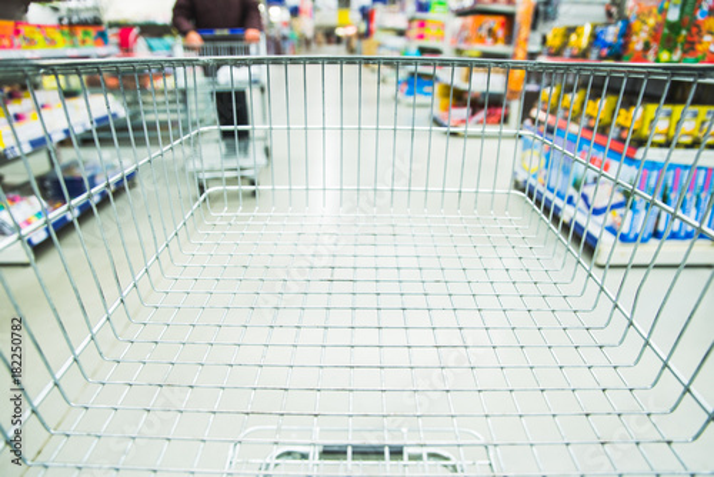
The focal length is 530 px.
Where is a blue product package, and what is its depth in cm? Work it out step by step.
Position in the image: (653, 210)
Opposite edges: (646, 242), (654, 164)
Span in the image = sqrt((654 - 646)^2 + (242 - 164)^2) = 78 px
Physical span: about 27.0 cm
Depth = focal length * physical span / span in the image = 530 * 27.0 / 78 = 183.5 cm
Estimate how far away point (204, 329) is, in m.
1.522
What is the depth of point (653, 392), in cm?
136.0
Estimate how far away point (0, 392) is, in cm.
135.4
